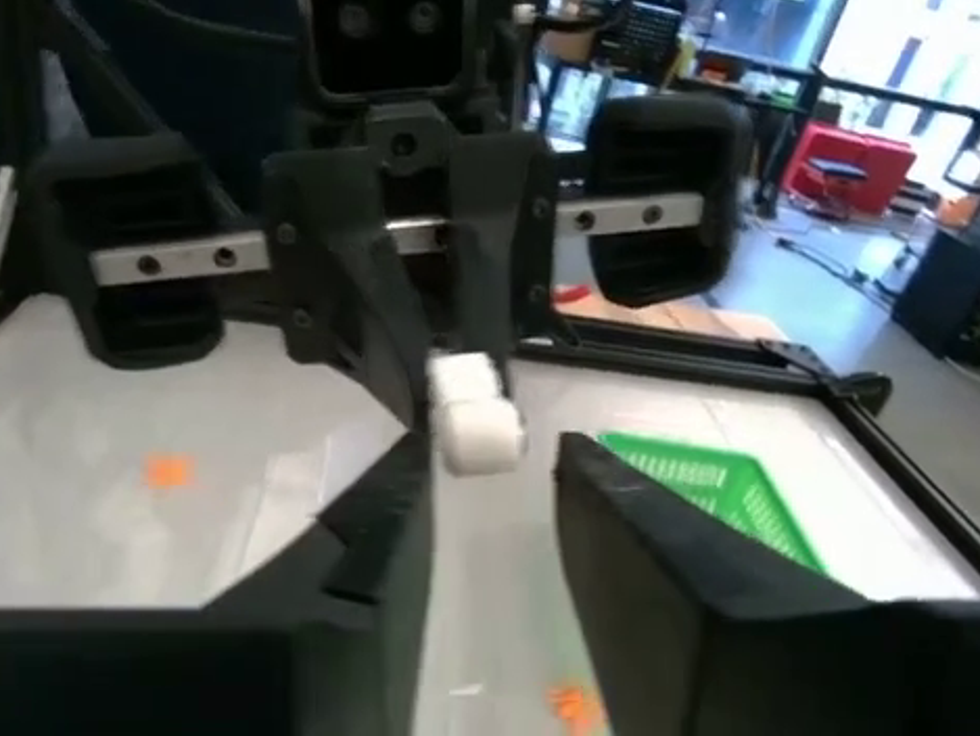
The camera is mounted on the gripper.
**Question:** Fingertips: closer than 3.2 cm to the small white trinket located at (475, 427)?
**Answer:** Yep.

